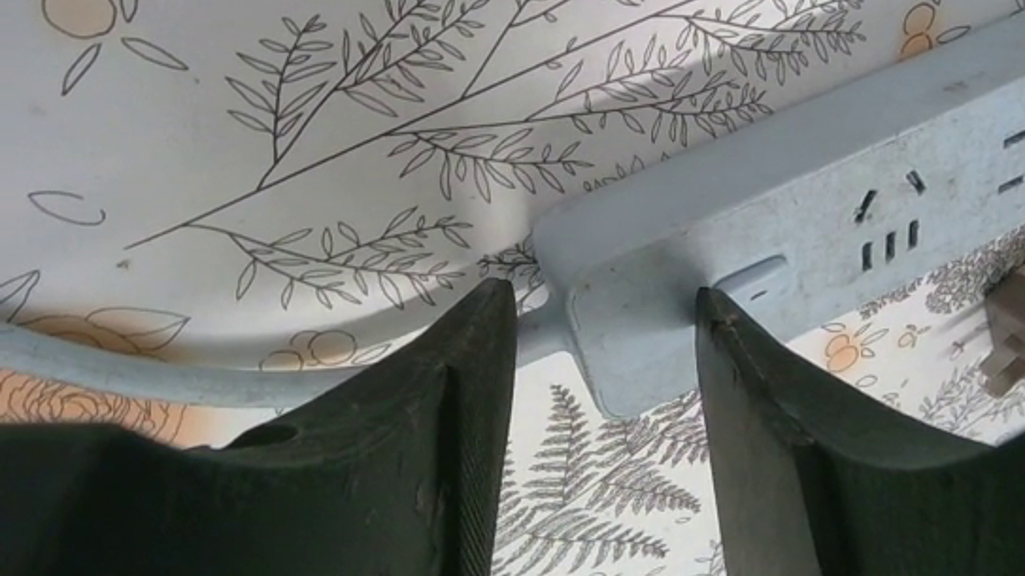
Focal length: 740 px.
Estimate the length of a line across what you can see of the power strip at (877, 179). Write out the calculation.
Real size ≈ 4.8 cm
Opposite edges: (837, 90), (920, 274)
Apparent size = √((920 - 837)² + (274 - 90)²) = 202 px
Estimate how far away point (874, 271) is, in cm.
16.9
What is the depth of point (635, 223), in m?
0.14
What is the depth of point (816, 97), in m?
0.17
